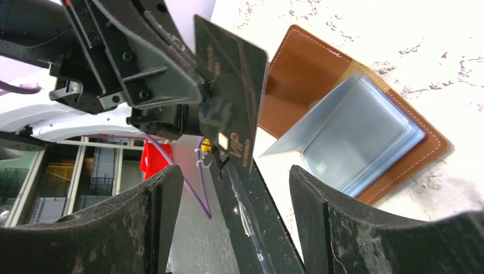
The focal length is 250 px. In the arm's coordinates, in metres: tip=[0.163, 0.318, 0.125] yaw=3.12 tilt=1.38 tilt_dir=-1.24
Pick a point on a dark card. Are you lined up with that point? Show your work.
Dark card: pixel (232, 63)
Spot straight below the gripper: (348, 179)
Offset right in the picture ≈ 0.038 m, after correcting for the viewing angle (in raw pixels, the point is left of the landing spot)
Offset up in the picture ≈ 0.046 m
Picture right, in the arm's axes = (cos(yaw), sin(yaw)) = (cos(3.12), sin(3.12)) = (-1.000, 0.022)
Picture up, in the arm's axes = (-sin(yaw), cos(yaw)) = (-0.022, -1.000)
Move = offset right × picture right + offset up × picture up = 0.038 × (-1.000, 0.022) + 0.046 × (-0.022, -1.000) = (-0.039, -0.045) m
New position = tip + move = (0.163, 0.318) + (-0.039, -0.045) = (0.124, 0.273) m
Length of the move = √((-0.039)² + (-0.045)²) = 0.060 m
Lined up (within 0.02 m)? 0.060 ≥ 0.02, so no
